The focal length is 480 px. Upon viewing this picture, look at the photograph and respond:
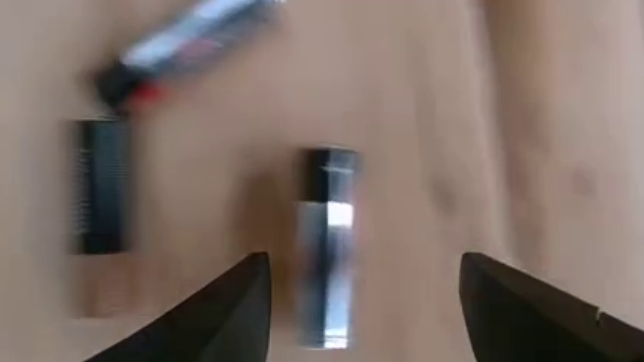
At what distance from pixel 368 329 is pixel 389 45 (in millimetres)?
73

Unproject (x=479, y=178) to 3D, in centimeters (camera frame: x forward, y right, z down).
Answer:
(12.3, 4.0, -0.1)

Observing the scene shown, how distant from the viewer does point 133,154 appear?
0.125 m

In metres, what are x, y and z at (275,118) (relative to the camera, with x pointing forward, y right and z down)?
(0.124, -0.012, -0.016)

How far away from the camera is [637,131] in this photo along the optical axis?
0.122 metres

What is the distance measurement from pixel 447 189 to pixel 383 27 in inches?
1.74

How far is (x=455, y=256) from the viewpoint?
0.407 ft

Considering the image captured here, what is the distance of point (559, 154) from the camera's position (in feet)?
0.403

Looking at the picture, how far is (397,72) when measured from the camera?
123 mm

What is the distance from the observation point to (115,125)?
119mm

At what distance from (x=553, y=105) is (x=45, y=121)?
0.427ft

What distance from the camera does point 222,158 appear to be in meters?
0.125

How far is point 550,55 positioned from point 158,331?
111mm

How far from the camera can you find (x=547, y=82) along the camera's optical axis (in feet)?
0.402

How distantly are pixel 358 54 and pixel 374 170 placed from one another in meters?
0.030

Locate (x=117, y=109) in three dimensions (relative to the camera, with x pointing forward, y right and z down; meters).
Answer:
(0.121, -0.051, -0.018)

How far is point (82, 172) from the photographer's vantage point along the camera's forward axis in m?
0.119

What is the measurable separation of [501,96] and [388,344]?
0.231 feet
